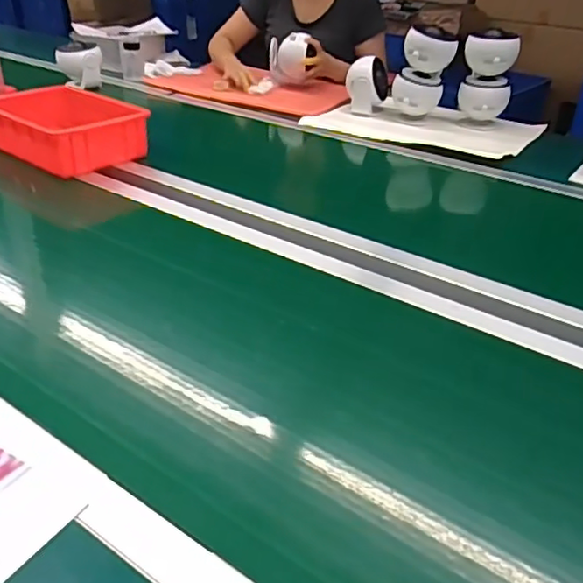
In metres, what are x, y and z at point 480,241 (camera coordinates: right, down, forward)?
(0.489, -0.131, 1.539)

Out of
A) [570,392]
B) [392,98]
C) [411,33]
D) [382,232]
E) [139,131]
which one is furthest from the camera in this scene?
[382,232]

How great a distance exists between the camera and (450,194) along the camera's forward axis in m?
1.543

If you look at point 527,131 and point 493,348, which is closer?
point 493,348

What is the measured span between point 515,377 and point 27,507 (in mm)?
545

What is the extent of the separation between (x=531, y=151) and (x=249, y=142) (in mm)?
1024

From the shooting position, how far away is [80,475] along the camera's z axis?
48.6 cm

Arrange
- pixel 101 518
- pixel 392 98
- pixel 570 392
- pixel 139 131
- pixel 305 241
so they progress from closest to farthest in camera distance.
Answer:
pixel 101 518 < pixel 570 392 < pixel 305 241 < pixel 139 131 < pixel 392 98

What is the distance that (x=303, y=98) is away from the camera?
156.0 centimetres

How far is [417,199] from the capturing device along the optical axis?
1584 mm

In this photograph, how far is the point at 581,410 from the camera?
0.689 meters

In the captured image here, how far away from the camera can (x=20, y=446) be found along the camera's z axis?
0.510 metres

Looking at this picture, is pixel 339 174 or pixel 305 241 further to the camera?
pixel 339 174

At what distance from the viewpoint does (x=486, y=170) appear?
1236 millimetres

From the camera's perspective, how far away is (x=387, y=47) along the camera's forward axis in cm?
184.1

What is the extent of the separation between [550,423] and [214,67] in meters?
1.425

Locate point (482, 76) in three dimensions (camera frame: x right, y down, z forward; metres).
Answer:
(0.453, -0.509, 1.405)

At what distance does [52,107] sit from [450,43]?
0.883 meters

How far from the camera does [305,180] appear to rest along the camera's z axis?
5.991ft

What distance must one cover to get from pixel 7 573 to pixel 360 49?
1.632 metres

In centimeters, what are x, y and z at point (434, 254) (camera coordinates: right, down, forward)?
(39.0, -10.1, 161.4)

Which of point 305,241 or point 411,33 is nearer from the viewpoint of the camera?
point 305,241

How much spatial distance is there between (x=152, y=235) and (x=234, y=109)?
74.8cm
